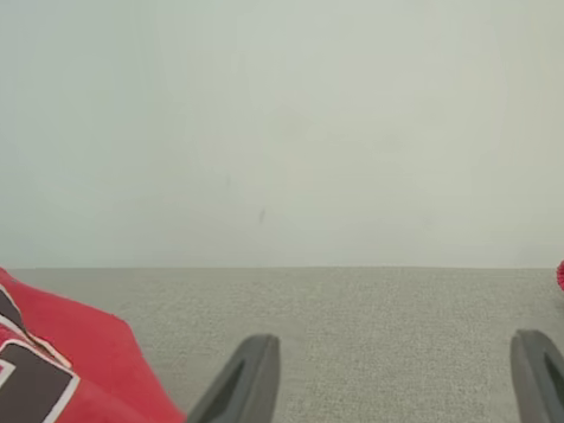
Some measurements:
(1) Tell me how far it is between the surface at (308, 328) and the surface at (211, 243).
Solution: 13.2 inches
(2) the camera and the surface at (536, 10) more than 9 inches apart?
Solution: Yes
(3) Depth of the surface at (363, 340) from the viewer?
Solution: 14.4 inches
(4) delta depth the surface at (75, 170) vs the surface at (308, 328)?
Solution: 13.0 inches
